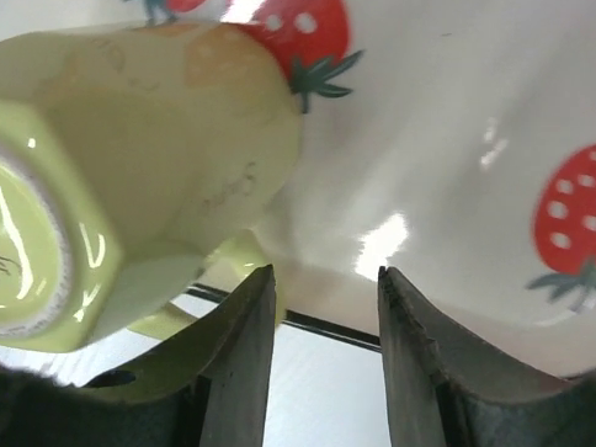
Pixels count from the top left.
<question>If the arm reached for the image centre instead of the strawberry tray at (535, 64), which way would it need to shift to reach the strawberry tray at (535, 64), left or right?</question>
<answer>Right</answer>
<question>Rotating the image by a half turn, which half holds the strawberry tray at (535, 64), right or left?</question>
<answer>Left</answer>
